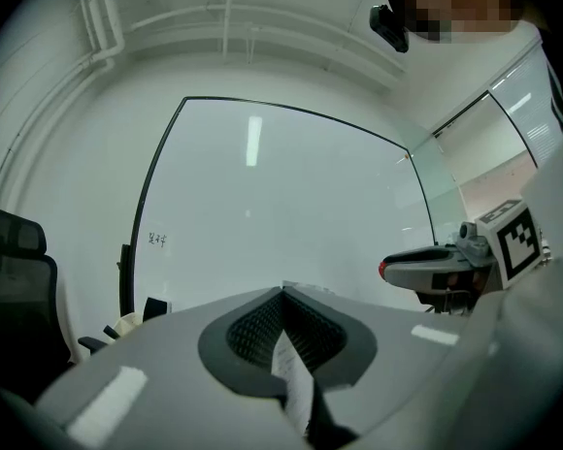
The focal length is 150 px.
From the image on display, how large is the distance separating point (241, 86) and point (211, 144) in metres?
0.686

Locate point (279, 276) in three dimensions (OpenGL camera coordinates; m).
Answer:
(-0.006, -0.125, -0.343)

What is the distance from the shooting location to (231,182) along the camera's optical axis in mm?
366

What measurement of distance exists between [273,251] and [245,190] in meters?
0.172

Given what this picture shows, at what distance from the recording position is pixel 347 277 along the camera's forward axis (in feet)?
1.261

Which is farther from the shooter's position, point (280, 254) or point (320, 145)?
point (320, 145)

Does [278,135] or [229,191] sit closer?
[229,191]

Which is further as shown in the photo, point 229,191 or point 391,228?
point 391,228

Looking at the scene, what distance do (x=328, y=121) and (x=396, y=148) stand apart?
0.452 meters

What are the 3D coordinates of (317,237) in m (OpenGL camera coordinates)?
(0.098, -0.033, -0.389)

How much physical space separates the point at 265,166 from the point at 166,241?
12.77 inches

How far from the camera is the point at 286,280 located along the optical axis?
34.5 centimetres

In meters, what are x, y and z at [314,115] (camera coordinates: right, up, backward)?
(0.134, 0.455, -0.512)

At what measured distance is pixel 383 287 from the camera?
0.410 meters

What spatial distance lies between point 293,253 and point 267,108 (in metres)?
0.533

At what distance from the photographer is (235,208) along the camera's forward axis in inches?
13.93

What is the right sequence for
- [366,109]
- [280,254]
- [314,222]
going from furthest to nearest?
1. [366,109]
2. [314,222]
3. [280,254]

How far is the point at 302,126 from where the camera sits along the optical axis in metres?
0.477

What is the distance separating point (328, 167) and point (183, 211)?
1.474 feet

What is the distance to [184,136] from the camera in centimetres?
36.5

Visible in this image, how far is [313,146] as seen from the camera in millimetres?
462

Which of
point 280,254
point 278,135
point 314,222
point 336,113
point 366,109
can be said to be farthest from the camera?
point 366,109

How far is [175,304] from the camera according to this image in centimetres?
27.5
